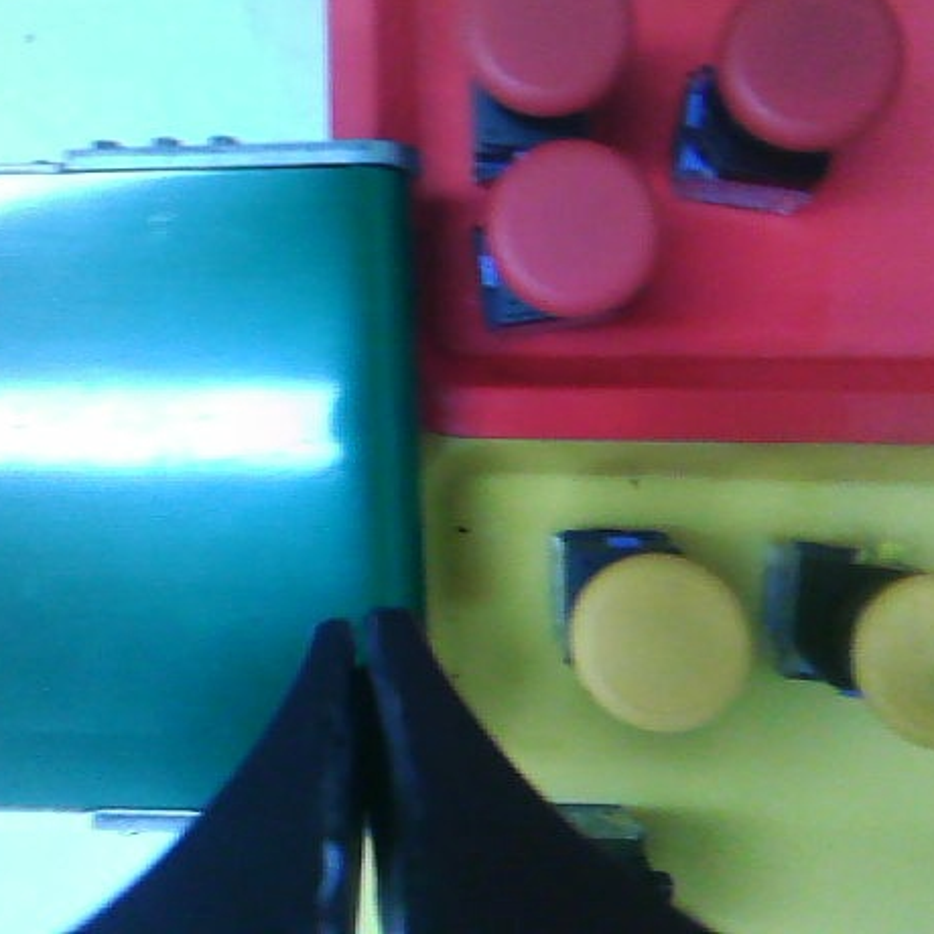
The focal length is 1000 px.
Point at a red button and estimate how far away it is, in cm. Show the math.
Position in the image: (549, 21)
Edges: (463, 37), (630, 37)
Size in the image = 630 − 463 = 167 px
Real size ≈ 3.6 cm
Depth = focal length × real size / size in the image = 1000 × 3.6 / 167 = 21.6 cm
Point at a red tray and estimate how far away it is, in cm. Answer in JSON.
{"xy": [851, 319], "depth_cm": 28.5}
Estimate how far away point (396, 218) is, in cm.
23.0
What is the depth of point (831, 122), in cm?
21.3
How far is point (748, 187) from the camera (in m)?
0.269
